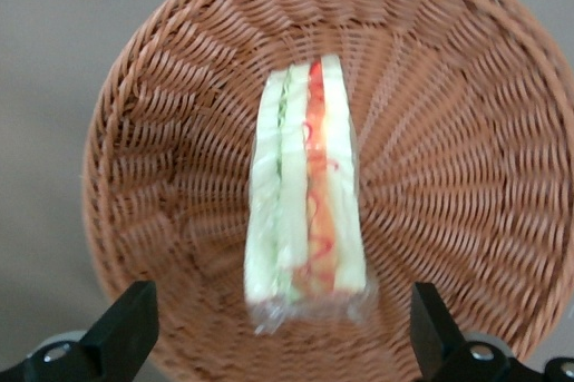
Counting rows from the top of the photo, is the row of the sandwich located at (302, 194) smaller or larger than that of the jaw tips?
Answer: Smaller.
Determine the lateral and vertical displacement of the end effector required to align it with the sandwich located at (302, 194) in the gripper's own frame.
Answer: Right: 5 millimeters and up: 27 millimeters.
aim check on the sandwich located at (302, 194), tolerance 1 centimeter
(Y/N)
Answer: N.
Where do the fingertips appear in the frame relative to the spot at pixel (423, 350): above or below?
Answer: Above.
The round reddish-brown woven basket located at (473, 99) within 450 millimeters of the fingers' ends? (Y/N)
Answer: Y.
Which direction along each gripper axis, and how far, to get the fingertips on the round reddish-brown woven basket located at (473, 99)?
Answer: Right: 113 millimeters, up: 65 millimeters and forward: 129 millimeters.
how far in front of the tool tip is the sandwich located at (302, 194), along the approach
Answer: 37 millimeters.
